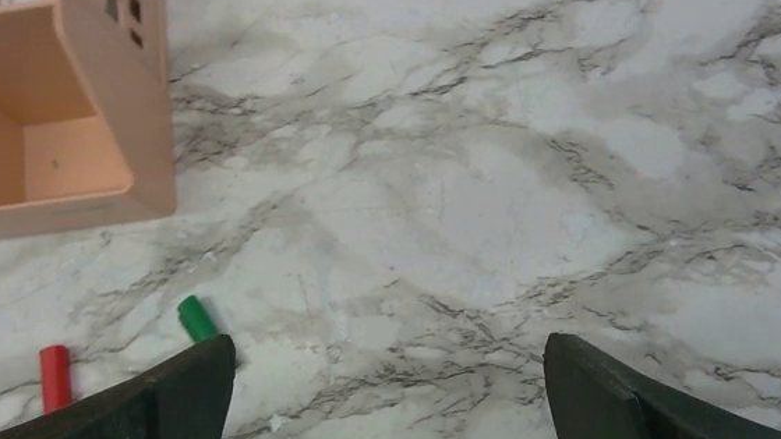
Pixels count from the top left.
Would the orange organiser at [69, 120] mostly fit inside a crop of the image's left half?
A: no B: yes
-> B
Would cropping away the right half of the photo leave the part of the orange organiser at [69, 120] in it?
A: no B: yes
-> B
